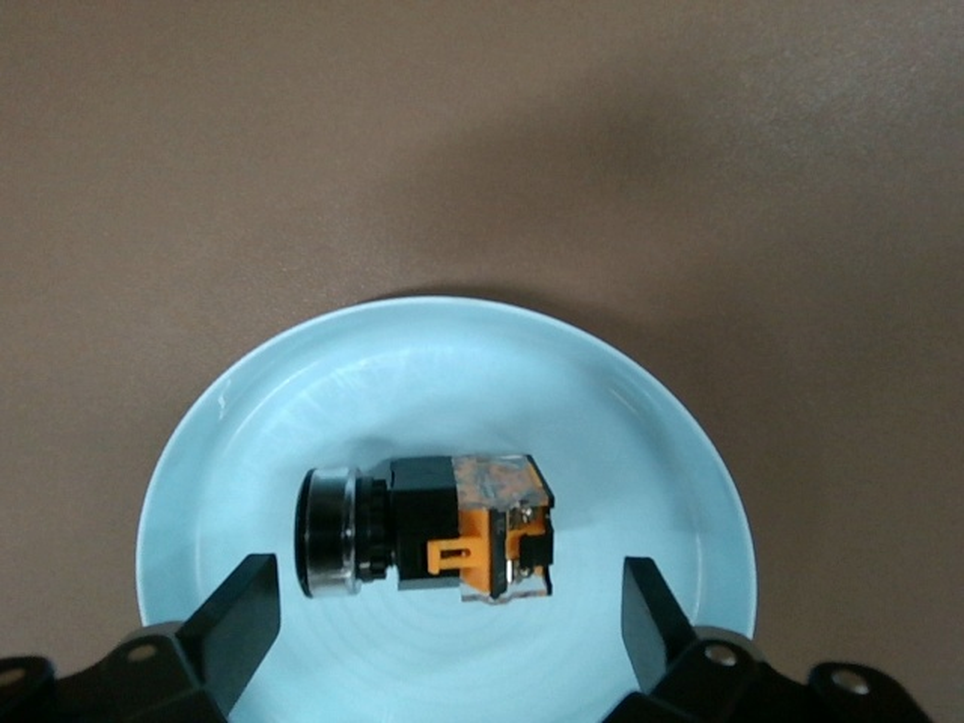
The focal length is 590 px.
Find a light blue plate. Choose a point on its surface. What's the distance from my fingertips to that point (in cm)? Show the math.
Where the fingertips would meet: at (450, 588), depth ~ 16.4 cm
Light blue plate: at (366, 384), depth ~ 17.0 cm
Forward = object depth - fingertip depth = 17.0 - 16.4 = 0.6 cm
Right of the fingertips ~ -2.5 cm
Down from the fingertips ~ -5.7 cm
Total distance = sqrt(forward**2 + right**2 + down**2) = sqrt(0.6**2 + (-2.5)**2 + (-5.7)**2) = 6.3 cm
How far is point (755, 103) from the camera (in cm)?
15.9
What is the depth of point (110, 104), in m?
0.17
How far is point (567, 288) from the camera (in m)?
0.17
